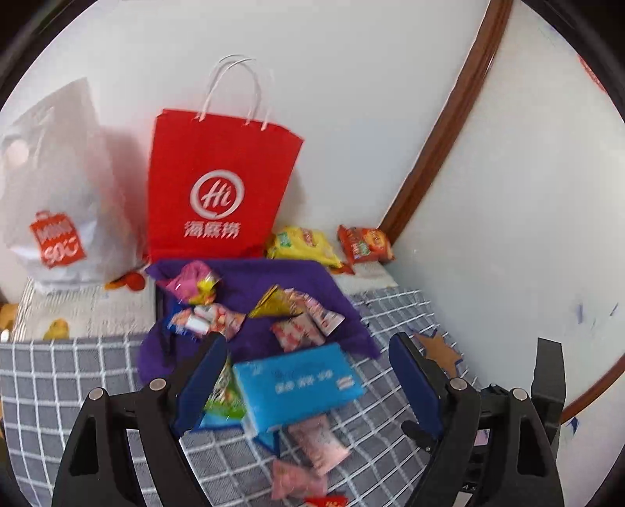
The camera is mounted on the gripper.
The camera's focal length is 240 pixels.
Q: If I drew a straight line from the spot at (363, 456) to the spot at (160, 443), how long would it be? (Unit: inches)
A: ~12.5 inches
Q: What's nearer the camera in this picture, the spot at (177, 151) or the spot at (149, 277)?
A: the spot at (177, 151)
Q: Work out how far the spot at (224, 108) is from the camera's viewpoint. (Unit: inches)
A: ~12.9 inches
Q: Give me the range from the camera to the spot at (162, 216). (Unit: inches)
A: ~12.7 inches
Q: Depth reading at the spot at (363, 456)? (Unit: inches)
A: ~9.9 inches
